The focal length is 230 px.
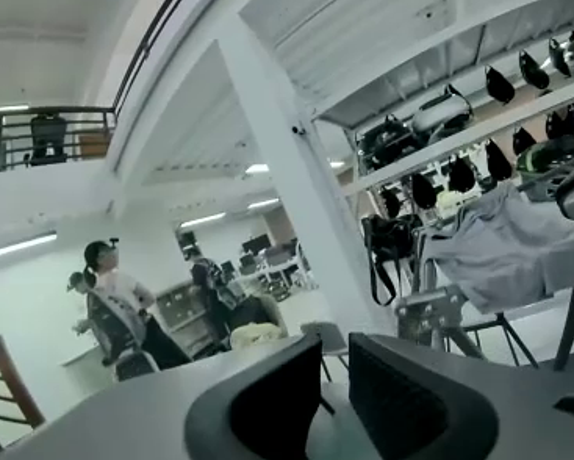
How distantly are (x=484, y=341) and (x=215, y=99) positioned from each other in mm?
2992

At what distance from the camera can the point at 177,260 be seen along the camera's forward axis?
4285 millimetres

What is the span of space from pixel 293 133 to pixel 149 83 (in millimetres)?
1578

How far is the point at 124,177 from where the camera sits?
2589 millimetres

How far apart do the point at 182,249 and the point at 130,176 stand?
213.2 centimetres

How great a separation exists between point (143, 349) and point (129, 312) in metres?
0.24

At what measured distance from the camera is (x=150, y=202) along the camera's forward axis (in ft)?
13.93

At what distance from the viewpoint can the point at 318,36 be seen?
5.896 feet

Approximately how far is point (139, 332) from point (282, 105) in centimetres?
154.9

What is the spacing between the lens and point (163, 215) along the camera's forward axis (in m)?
4.38

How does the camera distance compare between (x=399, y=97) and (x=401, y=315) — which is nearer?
(x=401, y=315)

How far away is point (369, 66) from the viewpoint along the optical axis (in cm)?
240.6

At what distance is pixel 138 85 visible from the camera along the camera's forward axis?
1786 mm

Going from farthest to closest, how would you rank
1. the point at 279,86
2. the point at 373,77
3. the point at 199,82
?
1. the point at 199,82
2. the point at 279,86
3. the point at 373,77

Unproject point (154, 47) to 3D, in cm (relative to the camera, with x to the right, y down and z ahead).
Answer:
(-113.4, -142.8, 153.5)

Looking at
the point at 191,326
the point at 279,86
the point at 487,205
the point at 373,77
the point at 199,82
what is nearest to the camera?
the point at 487,205

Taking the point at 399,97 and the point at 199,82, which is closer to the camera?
the point at 399,97

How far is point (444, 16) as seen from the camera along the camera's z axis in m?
1.63

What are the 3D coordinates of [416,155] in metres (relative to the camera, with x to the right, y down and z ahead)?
(0.530, -0.309, 0.852)

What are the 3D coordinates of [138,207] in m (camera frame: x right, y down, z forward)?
(-2.686, -0.377, 4.041)

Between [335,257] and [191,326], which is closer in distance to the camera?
[335,257]

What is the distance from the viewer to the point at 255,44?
45.05 inches

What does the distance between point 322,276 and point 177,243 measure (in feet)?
12.90
